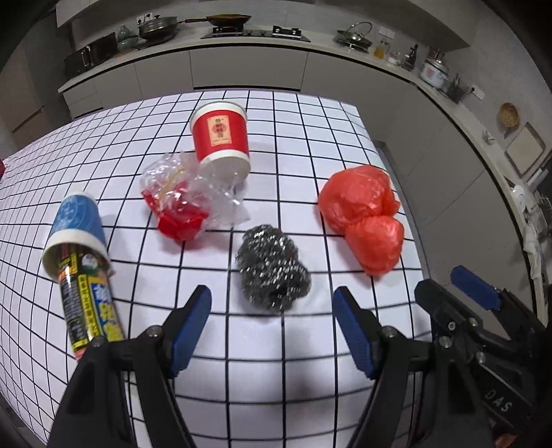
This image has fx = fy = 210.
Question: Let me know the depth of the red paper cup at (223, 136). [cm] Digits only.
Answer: 17.8

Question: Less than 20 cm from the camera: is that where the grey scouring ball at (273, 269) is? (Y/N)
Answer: Y.

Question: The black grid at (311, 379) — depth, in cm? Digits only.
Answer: 13.9

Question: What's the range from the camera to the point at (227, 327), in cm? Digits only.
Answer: 15.5

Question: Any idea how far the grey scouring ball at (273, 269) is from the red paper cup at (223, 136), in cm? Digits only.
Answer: 13.1

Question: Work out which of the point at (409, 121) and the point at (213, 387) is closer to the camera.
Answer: point at (213, 387)

